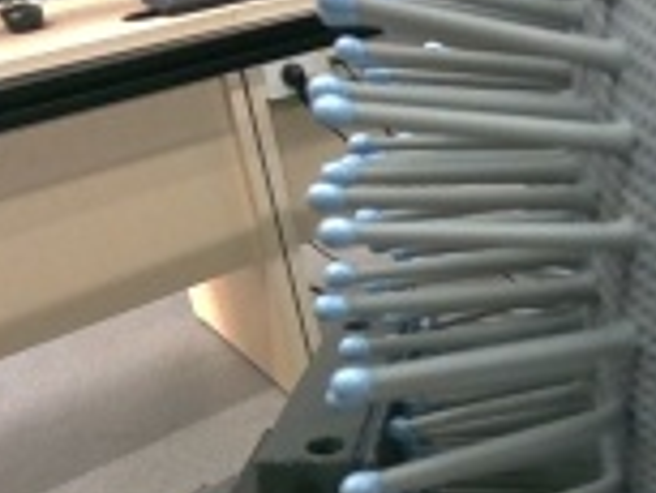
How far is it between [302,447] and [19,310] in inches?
60.87

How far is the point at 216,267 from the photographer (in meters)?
1.708

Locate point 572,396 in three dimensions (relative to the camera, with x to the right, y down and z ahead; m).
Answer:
(0.022, 0.013, 0.079)

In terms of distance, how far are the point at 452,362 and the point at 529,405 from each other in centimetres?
1.0

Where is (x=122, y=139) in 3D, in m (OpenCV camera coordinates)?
(-0.307, -0.164, 1.561)

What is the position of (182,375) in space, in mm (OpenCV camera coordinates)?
(-298, 278, 2078)

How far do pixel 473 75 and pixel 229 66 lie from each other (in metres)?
0.987

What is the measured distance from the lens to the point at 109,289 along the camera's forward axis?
1.620 m

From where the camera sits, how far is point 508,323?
81 mm

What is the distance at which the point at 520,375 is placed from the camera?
0.075 m

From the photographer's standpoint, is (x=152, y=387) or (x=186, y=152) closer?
(x=186, y=152)

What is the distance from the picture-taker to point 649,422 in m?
0.069

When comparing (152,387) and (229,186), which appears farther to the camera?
(152,387)

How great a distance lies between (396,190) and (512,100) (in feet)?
0.043

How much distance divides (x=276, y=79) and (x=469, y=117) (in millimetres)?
1556

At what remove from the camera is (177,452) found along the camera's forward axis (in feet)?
5.935

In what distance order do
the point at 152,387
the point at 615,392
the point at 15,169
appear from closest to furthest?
the point at 615,392 < the point at 15,169 < the point at 152,387

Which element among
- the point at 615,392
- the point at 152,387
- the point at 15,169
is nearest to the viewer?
the point at 615,392

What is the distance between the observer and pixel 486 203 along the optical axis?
3.25 inches

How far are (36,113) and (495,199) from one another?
0.948 m

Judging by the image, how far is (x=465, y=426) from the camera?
0.085 metres

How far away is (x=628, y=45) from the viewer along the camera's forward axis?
7.3 centimetres
